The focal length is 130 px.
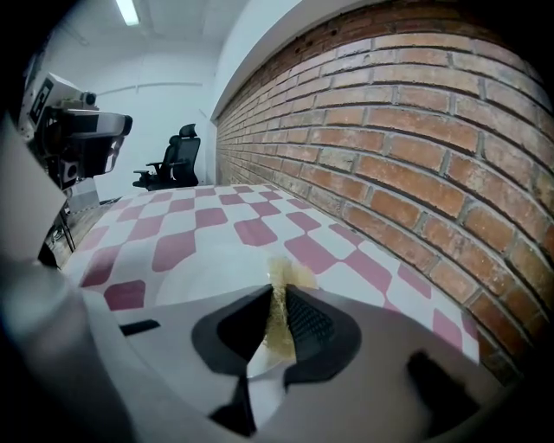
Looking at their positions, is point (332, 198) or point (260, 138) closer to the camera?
point (332, 198)

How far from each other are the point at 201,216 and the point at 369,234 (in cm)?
37.9

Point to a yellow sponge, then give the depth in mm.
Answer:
[283,285], 110 mm

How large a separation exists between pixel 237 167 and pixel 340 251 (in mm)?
1077

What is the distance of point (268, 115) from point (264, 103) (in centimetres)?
11.6

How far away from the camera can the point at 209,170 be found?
7.408 ft

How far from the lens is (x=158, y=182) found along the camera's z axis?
54.55 inches

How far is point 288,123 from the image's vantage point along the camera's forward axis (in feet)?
1.43

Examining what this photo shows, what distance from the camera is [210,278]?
0.451 ft

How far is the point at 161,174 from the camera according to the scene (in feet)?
4.55

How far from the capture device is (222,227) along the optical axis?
9.29 inches

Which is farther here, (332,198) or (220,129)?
(220,129)

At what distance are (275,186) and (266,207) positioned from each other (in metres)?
0.26

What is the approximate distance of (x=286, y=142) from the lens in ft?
1.53

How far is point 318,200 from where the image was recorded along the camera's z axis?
0.38 m

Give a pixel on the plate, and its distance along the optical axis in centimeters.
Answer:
(190, 278), 13.1 centimeters

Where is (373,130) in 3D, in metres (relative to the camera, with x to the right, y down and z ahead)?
(0.208, -0.202, 0.212)

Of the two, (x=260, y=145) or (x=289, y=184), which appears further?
(x=260, y=145)

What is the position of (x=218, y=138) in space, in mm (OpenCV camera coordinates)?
(-973, -1363, 1803)
